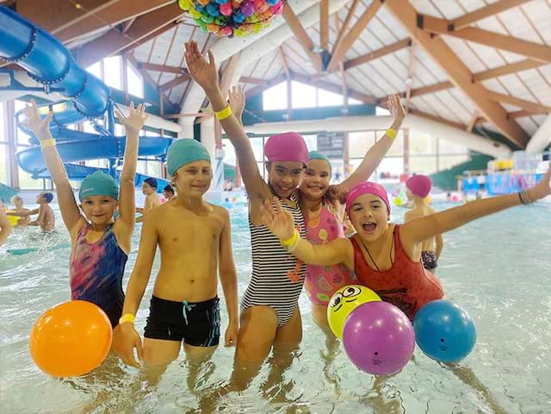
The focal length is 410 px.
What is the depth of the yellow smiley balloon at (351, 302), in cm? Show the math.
Edges: (331, 331), (373, 290)
True size ≈ 27.6 cm
Size in the image = √((373 - 331)² + (331 - 290)²) = 59 px
Depth = focal length · true size / size in the image = 410 · 27.6 / 59 = 191.8 cm
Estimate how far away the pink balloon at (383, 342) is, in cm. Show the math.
Edges: (341, 338), (415, 338)
True size ≈ 29.9 cm
Size in the image = 415 - 341 = 74 px
Depth = focal length · true size / size in the image = 410 · 29.9 / 74 = 165.7 cm
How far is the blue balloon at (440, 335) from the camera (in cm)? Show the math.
Edges: (414, 331), (476, 331)
True size ≈ 29.4 cm
Size in the image = 476 - 414 = 62 px
Depth = focal length · true size / size in the image = 410 · 29.4 / 62 = 194.4 cm
